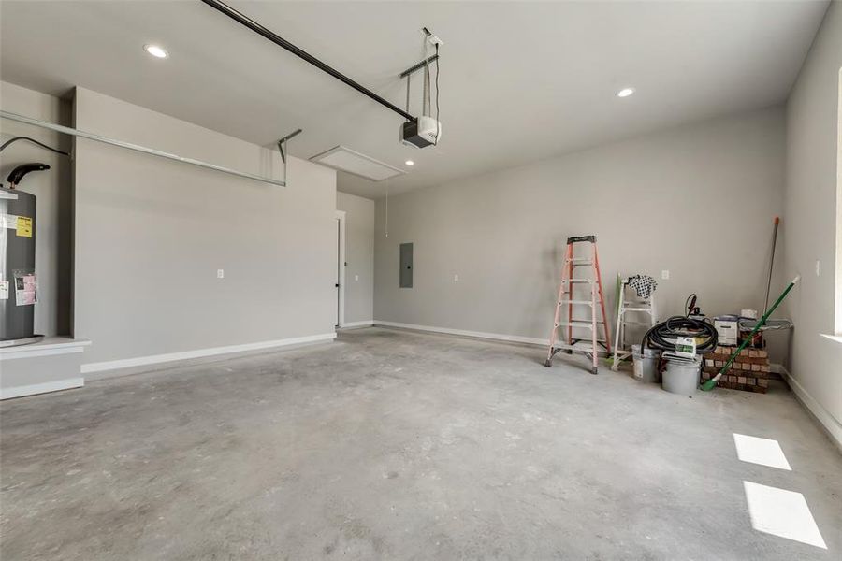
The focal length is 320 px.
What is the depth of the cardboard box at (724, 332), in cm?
357.4
